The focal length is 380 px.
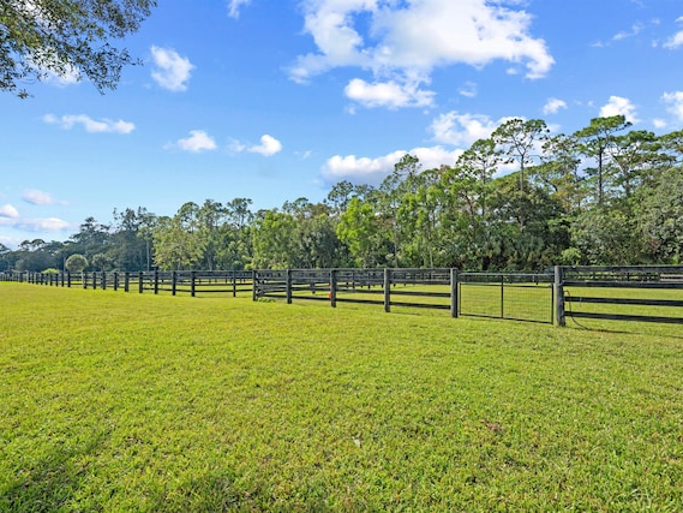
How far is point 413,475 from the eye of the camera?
7.54 ft

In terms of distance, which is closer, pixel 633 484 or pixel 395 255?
pixel 633 484

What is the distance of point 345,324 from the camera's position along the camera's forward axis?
288 inches

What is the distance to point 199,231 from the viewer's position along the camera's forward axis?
61253 millimetres

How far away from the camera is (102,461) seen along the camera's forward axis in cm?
242

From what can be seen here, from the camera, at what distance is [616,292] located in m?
16.8

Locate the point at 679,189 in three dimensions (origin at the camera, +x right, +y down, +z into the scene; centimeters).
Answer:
(2101, -418, 2403)

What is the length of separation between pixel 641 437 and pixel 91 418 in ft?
13.4

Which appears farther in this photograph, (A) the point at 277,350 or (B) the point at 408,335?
(B) the point at 408,335

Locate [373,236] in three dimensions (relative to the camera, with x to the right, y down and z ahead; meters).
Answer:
(3.37, -2.14, 40.12)

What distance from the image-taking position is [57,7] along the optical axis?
3888 millimetres

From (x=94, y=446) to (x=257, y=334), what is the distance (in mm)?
3745

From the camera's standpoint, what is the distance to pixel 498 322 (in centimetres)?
767

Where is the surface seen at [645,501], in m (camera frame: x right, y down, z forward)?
(1.62, 1.31, 2.06)

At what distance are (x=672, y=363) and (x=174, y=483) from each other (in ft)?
17.6

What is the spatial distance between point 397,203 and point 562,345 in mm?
37792

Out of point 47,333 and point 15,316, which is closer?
point 47,333

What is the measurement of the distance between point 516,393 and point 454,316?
495 cm

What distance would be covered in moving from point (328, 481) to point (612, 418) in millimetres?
2330

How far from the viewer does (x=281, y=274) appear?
12.3m

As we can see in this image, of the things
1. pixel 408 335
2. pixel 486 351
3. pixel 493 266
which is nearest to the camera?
pixel 486 351

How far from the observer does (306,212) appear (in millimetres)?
56271

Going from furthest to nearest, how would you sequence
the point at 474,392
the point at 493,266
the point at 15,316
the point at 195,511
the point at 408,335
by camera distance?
the point at 493,266, the point at 15,316, the point at 408,335, the point at 474,392, the point at 195,511
